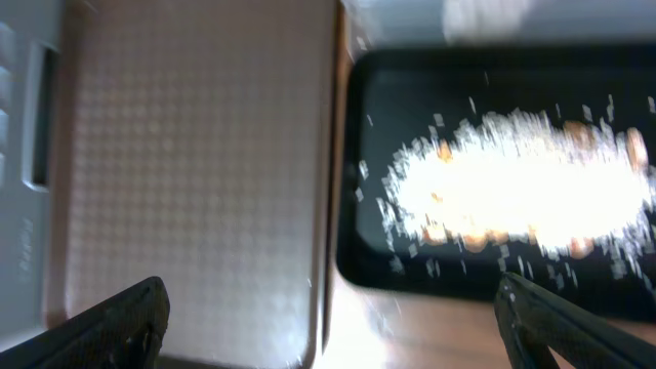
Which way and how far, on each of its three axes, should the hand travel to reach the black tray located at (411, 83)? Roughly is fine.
right 3 inches, up 1 inch and forward 9 inches
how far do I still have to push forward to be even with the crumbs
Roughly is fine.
approximately 7 inches
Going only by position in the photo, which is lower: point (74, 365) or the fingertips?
point (74, 365)
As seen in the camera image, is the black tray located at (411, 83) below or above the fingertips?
above
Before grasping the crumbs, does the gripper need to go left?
nope
